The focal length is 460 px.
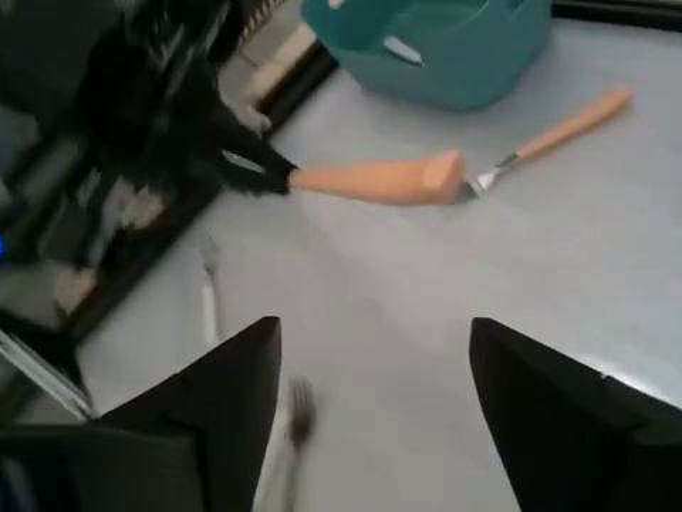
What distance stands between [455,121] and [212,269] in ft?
1.171

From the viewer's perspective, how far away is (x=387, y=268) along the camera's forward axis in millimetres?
473

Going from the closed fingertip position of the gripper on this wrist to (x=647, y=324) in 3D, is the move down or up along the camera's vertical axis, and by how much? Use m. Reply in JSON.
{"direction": "down", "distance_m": 0.031}

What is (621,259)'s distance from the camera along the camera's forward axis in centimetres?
37.0

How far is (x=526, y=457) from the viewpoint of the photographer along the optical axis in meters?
0.081

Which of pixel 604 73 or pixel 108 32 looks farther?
pixel 604 73

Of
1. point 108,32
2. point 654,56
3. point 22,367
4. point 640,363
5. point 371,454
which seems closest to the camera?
point 108,32

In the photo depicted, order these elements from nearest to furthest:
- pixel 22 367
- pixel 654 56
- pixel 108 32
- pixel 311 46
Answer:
pixel 108 32
pixel 654 56
pixel 22 367
pixel 311 46

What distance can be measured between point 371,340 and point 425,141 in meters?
0.246

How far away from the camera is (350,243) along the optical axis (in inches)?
20.20

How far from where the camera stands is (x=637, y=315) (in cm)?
34.6

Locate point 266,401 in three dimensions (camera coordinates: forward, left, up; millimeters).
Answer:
(89, 15, -29)

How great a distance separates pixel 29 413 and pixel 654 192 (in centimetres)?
80.9

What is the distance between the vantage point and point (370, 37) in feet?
2.168

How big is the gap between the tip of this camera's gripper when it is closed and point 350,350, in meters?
0.343

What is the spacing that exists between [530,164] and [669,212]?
0.127 metres

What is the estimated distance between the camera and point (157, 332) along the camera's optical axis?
59.8 cm

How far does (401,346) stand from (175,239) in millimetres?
408

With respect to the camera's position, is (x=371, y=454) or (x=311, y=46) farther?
(x=311, y=46)

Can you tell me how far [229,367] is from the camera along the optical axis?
7.6 cm

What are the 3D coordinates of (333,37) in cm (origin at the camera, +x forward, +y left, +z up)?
(62.9, 1.1, 30.0)

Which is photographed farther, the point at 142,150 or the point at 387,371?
the point at 387,371

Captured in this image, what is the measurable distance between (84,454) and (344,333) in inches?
16.83

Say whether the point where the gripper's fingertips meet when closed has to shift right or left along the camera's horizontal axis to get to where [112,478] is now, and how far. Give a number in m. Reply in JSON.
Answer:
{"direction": "left", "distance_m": 0.028}

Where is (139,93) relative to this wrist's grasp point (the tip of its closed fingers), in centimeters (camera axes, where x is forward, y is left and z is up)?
(11.8, 11.0, 10.1)

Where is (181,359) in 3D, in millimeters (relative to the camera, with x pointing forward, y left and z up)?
(551, 195, -126)

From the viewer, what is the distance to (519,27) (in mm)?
457
